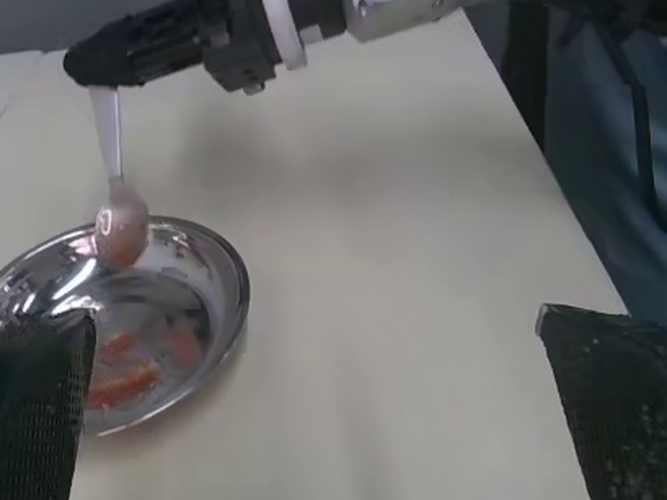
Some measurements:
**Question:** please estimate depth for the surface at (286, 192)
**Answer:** 0.386 m

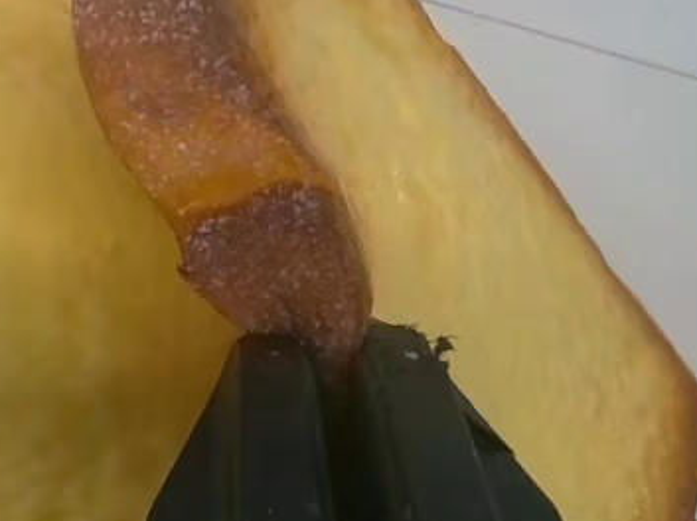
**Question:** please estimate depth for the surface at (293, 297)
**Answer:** 0.084 m

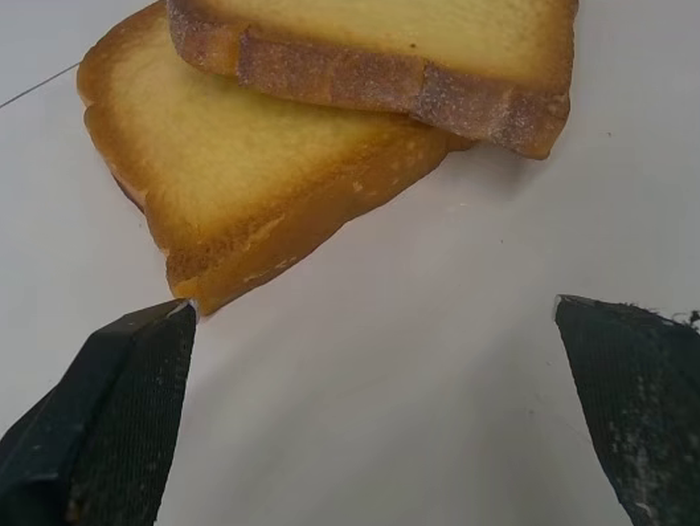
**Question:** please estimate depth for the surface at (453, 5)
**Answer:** 0.158 m

